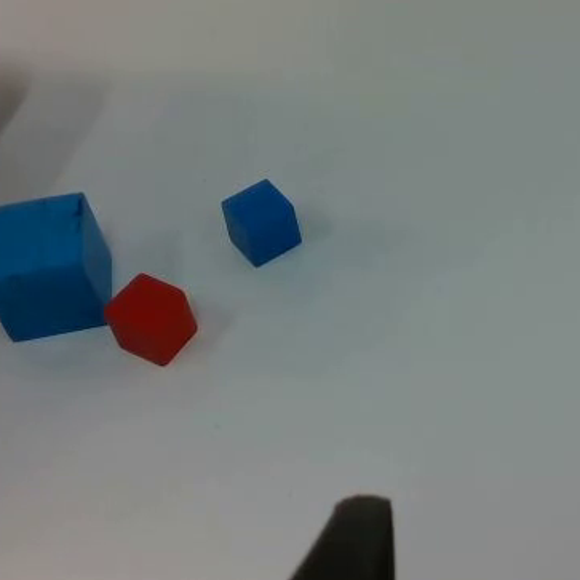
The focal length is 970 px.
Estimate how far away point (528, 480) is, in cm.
43.4
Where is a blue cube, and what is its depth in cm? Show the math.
Position in the image: (43, 254)
Edge pixels: (32, 201), (55, 332)
Size in pixels = √((55 - 32)² + (332 - 201)²) = 133 px
True size ≈ 6.6 cm
Depth = focal length · true size / size in pixels = 970 · 6.6 / 133 = 48.1 cm
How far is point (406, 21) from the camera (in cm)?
66.6
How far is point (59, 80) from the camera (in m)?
0.636
